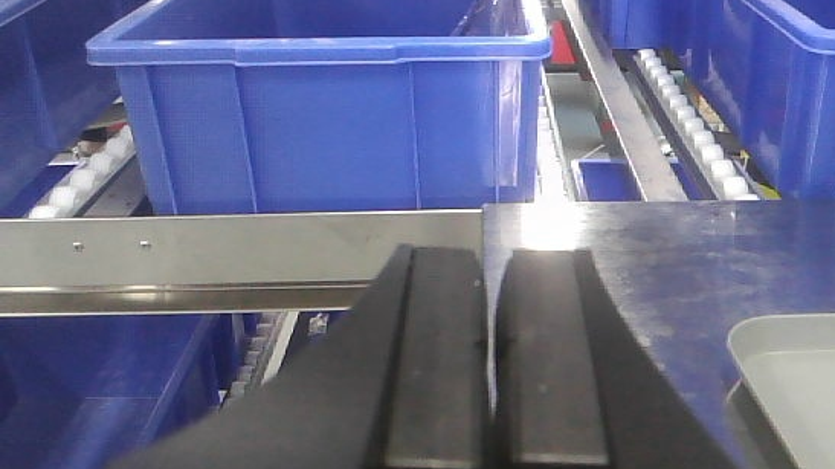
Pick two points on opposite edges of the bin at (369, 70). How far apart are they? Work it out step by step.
Actual size ≈ 31.3 cm
Opposite edges: (120, 76), (539, 67)
Apparent size = √((539 - 120)² + (76 - 67)²) = 419 px
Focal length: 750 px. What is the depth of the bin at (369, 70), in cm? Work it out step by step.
Distance = focal length × actual size / apparent size = 750 × 31.3 / 419 = 56.0 cm
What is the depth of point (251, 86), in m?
0.569
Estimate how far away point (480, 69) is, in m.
0.570
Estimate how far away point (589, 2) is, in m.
1.108
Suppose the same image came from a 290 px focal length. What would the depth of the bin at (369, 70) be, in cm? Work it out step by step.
Distance = focal length × actual size / apparent size = 290 × 31.3 / 419 = 21.7 cm
